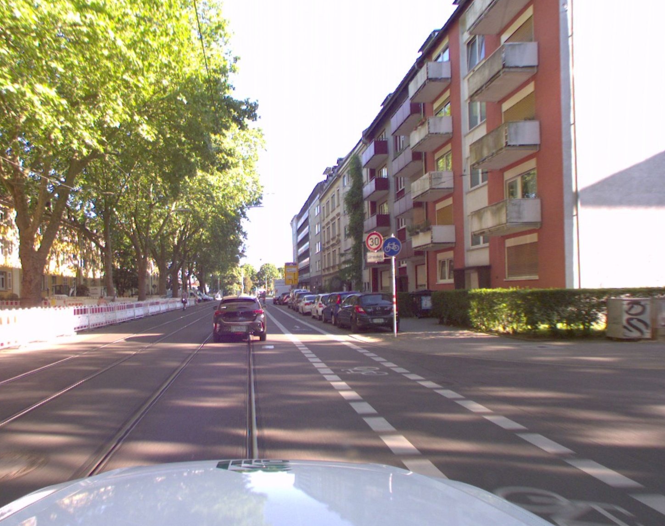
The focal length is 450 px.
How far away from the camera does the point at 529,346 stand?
39.4 feet

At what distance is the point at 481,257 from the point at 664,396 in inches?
606

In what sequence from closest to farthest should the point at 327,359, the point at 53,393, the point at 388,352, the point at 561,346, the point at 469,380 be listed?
the point at 53,393 < the point at 469,380 < the point at 327,359 < the point at 388,352 < the point at 561,346

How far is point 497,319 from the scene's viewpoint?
14908mm

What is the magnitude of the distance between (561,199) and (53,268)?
48.1 metres

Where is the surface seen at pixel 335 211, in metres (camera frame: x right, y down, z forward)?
(-0.11, -5.99, 54.89)

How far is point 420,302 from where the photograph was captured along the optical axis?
22.8m

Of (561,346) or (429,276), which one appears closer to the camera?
(561,346)

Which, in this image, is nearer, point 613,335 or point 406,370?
point 406,370

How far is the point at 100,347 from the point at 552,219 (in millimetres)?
15569

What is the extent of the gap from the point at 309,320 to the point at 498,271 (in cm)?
946

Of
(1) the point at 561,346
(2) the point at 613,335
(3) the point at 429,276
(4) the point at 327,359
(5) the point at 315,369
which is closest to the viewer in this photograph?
(5) the point at 315,369

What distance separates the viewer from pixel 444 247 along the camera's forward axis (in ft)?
82.0

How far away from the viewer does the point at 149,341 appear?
1334 centimetres

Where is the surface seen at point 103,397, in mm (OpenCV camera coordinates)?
(-3360, 1937, 5907)

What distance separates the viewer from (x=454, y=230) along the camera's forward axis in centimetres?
2408

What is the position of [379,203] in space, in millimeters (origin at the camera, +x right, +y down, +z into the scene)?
(3460, -4772, 38598)

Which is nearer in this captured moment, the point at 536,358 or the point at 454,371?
the point at 454,371

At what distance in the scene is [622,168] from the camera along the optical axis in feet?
55.8

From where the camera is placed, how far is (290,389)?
6.82 metres

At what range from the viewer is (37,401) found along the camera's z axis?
5610 millimetres

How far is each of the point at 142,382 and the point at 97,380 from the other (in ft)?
2.93

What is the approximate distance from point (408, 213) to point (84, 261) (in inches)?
1843
